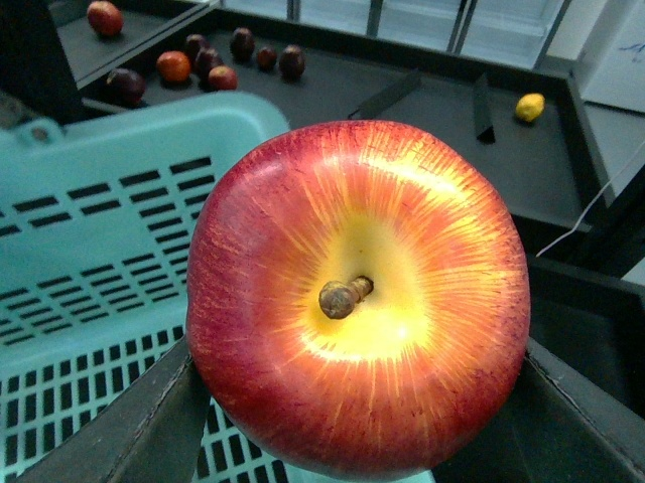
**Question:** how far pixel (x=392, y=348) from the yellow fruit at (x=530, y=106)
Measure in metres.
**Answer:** 1.210

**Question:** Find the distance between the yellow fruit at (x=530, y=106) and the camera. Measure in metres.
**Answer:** 1.074

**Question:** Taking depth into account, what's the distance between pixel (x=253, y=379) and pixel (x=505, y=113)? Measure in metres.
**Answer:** 1.241

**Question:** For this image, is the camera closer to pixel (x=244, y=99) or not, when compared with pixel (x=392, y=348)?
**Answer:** No.

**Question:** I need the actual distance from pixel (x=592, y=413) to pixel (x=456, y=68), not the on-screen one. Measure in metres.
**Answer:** 1.343

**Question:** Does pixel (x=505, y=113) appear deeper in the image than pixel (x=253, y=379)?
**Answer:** Yes.

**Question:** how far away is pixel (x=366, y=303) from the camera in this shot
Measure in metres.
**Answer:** 0.076

